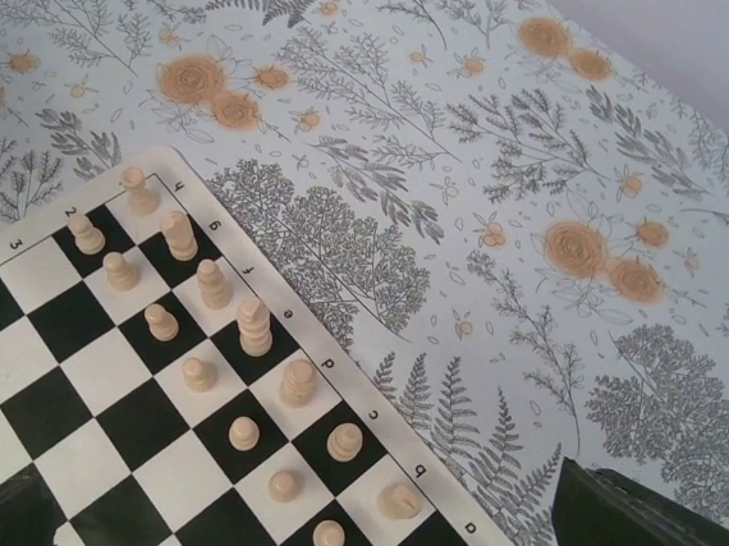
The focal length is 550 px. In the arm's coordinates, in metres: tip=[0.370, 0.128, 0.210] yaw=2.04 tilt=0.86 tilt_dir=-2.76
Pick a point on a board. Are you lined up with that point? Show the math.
Board: pixel (1, 374)
Going straight down, the gripper lands at: (284, 537)
Offset right in the picture ≈ -0.156 m
Offset up in the picture ≈ 0.082 m
Picture right, in the arm's axes = (cos(yaw), sin(yaw)) = (cos(2.04), sin(2.04)) = (-0.452, 0.892)
Picture up, in the arm's axes = (-sin(yaw), cos(yaw)) = (-0.892, -0.452)
Move = offset right × picture right + offset up × picture up = -0.156 × (-0.452, 0.892) + 0.082 × (-0.892, -0.452) = (-0.003, -0.176) m
Goal = tip + move = (0.370, 0.128) + (-0.003, -0.176) = (0.367, -0.048) m
Length of the move = √((-0.003)² + (-0.176)²) = 0.176 m
Lined up (within 0.02 m)? 0.176 ≥ 0.02, so no
